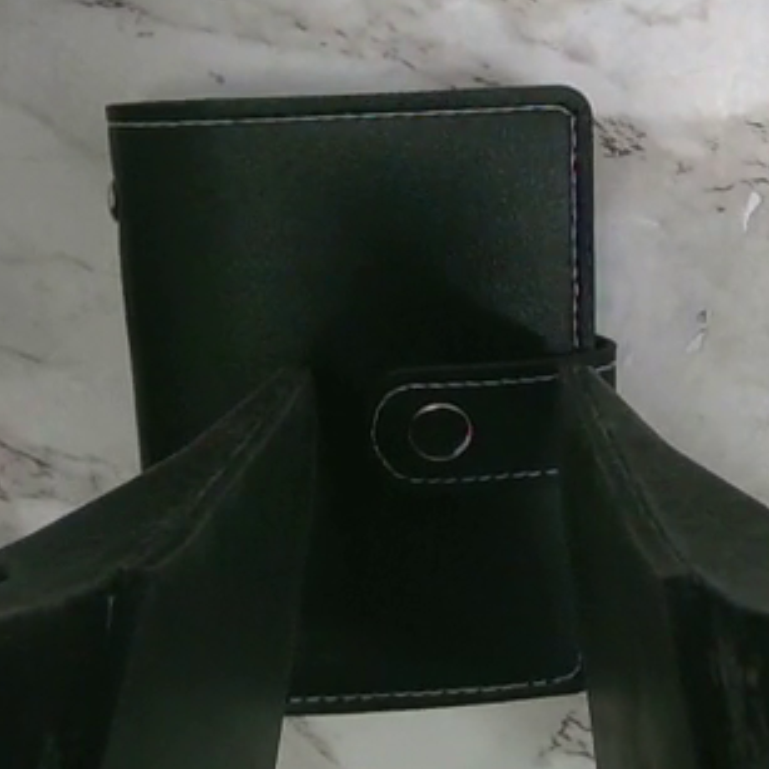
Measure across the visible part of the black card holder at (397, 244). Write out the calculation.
Real span ≈ 10.1 cm
Edges: (350, 97), (396, 704)
Span in pixels = √((396 − 350)² + (704 − 97)²) = 609 px
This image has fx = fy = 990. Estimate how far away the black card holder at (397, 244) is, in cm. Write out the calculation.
Distance from the camera = focal length × real span / span in pixels = 990 × 10.1 / 609 = 16.4 cm
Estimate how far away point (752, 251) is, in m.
0.174
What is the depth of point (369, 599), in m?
0.161
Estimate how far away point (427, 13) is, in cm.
16.6
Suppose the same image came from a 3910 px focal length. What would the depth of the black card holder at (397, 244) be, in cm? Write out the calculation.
Distance from the camera = focal length × real span / span in pixels = 3910 × 10.1 / 609 = 64.8 cm
